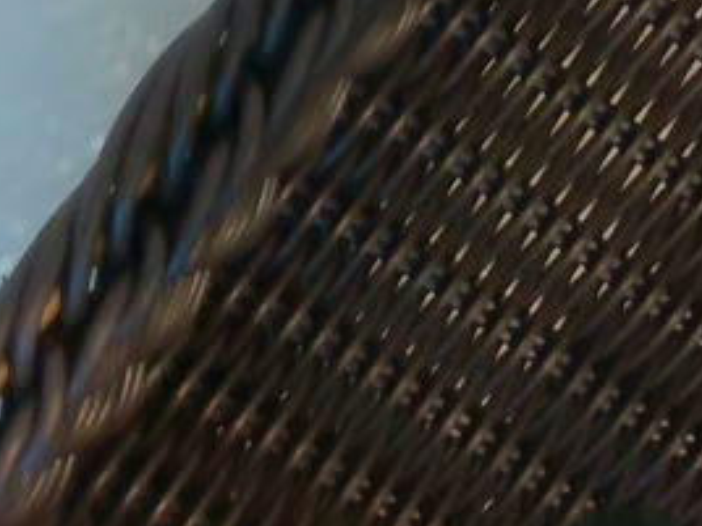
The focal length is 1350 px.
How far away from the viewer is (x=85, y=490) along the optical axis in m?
0.291

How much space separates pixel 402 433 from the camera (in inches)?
11.63

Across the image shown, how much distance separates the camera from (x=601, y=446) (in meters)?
0.300

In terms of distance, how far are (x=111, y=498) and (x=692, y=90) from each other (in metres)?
0.150

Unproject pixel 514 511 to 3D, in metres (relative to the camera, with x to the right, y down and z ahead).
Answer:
(0.036, 0.054, 0.301)

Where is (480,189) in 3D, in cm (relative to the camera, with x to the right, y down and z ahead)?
(2.7, -1.6, 28.5)

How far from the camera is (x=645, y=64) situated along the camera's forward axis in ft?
0.931

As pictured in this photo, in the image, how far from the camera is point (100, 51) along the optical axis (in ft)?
0.879

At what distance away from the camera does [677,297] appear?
295mm

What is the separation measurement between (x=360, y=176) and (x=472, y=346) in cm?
4.5

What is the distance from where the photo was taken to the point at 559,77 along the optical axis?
28.2cm

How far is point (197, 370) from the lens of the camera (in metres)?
0.288

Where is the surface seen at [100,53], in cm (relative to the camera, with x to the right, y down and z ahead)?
(-4.9, -4.1, 26.8)

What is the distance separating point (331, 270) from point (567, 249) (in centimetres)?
5.1

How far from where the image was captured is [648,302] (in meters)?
0.295
